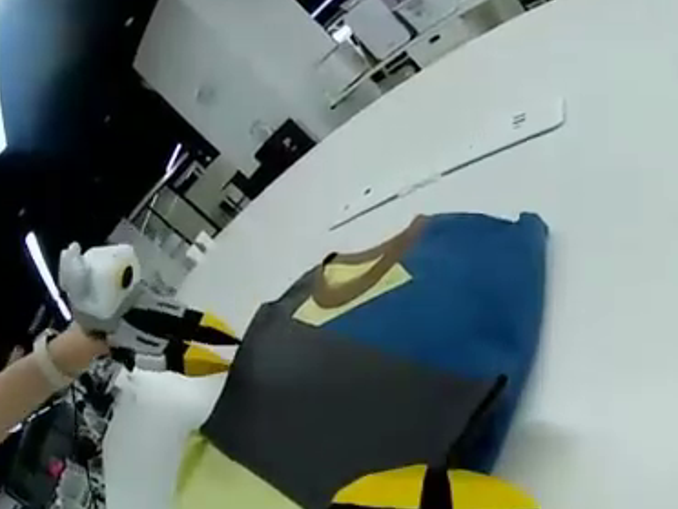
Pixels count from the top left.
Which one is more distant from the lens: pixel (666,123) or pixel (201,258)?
pixel (201,258)
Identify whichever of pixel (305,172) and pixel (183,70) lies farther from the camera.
pixel (183,70)
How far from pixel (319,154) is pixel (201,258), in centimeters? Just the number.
100.2
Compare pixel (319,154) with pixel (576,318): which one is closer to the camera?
pixel (576,318)
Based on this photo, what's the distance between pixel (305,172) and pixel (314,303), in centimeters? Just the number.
67.7
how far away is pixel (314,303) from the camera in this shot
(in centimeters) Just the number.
33.2
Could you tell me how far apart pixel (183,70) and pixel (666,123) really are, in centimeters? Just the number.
342.4
